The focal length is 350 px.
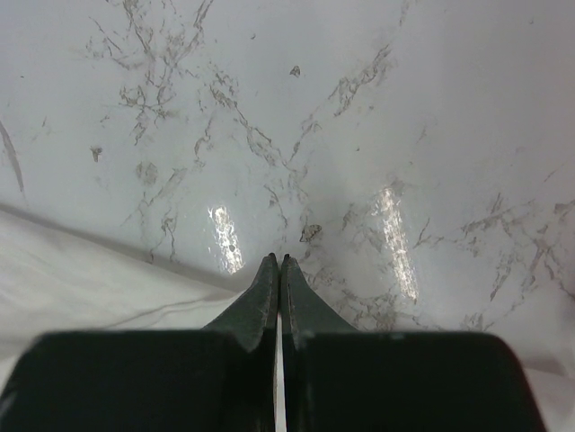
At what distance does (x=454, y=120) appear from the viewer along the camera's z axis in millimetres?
168

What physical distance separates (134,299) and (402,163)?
0.168m

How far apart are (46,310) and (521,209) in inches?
10.77

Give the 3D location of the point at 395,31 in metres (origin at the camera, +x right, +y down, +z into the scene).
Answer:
(0.052, -0.088, 0.166)

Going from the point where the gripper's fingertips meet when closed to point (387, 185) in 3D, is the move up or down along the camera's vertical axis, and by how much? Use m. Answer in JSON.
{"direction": "up", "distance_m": 0.036}

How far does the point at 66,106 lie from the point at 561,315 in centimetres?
28.5

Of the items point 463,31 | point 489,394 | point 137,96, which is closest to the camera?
point 489,394

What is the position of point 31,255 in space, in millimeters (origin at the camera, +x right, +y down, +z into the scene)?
(-153, 23, 210)

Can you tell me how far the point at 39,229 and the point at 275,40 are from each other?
0.173 m

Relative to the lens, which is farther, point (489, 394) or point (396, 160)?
point (396, 160)

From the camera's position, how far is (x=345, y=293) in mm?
188

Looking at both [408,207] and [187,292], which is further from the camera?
[187,292]

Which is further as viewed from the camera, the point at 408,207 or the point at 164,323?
the point at 164,323

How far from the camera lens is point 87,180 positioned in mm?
199

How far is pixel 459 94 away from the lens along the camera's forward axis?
166 mm

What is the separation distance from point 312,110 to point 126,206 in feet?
0.382

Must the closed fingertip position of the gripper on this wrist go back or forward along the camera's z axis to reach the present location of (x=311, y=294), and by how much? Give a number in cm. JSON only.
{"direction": "back", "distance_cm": 4.7}

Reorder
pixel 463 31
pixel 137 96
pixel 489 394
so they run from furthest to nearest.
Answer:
pixel 137 96
pixel 463 31
pixel 489 394

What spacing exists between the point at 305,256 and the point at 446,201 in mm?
76

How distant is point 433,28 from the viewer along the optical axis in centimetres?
16.4

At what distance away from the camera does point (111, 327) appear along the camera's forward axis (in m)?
0.210

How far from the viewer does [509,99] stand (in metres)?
0.164

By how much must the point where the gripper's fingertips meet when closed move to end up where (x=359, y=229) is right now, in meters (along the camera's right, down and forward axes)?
(0.040, -0.014, 0.033)

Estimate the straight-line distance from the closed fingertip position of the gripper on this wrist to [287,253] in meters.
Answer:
0.041

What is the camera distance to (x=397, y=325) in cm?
18.7

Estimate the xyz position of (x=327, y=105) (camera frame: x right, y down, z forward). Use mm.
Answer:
(21, -55, 176)

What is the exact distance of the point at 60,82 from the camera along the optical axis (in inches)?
7.60
